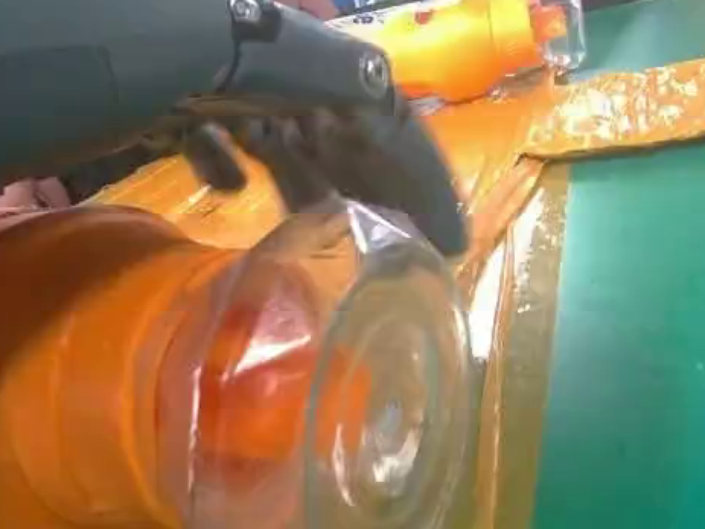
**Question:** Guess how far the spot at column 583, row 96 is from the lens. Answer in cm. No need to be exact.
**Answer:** It's 36 cm away.

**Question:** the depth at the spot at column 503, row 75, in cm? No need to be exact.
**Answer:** Its depth is about 42 cm.

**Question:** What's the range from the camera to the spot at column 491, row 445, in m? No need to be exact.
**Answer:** Depth: 0.16 m.

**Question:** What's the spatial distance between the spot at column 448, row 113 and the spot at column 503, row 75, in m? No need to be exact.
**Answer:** Straight line: 0.04 m.

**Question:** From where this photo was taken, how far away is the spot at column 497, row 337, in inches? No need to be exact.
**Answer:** The spot at column 497, row 337 sits about 8 in away.

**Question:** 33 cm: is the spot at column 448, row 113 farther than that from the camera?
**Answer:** Yes.

